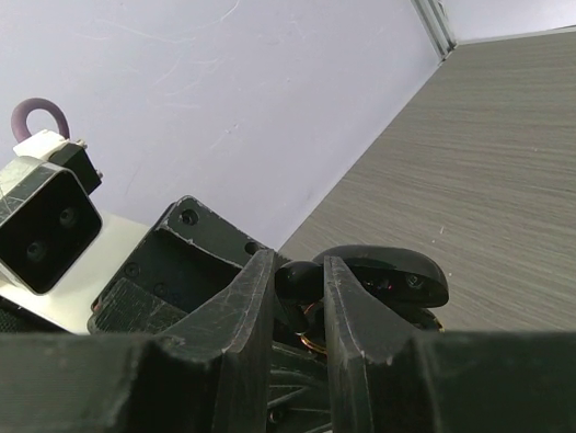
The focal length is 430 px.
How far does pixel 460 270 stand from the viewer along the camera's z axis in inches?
17.49

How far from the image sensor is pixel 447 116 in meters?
0.632

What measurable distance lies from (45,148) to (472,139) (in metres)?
0.519

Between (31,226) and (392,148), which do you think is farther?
(392,148)

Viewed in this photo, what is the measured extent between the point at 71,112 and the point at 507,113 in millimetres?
573

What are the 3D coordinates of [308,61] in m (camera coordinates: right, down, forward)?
(0.034, -0.254, 0.702)

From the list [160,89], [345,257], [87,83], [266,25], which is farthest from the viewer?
[266,25]

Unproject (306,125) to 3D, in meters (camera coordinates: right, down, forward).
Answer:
(0.031, -0.154, 0.728)

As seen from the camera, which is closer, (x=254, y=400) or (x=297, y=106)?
(x=254, y=400)

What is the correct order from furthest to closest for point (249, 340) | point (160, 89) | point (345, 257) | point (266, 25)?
1. point (266, 25)
2. point (160, 89)
3. point (345, 257)
4. point (249, 340)

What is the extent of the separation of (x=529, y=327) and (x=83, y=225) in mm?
356

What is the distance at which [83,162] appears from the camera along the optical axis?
19.5cm

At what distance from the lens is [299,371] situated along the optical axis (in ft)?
0.530

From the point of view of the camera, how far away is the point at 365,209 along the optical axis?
0.612 m

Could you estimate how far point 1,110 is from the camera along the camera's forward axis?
20.82 inches

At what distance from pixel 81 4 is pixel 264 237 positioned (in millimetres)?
422

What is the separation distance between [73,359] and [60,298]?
0.175 m

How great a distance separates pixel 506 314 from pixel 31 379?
41.9cm

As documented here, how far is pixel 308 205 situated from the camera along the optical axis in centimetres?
76.4

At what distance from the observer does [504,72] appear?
24.18 inches

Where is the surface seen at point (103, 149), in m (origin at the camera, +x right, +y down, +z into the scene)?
(-0.252, -0.091, 0.595)

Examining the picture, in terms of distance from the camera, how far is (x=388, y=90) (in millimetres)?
788

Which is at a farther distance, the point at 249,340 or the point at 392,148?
the point at 392,148
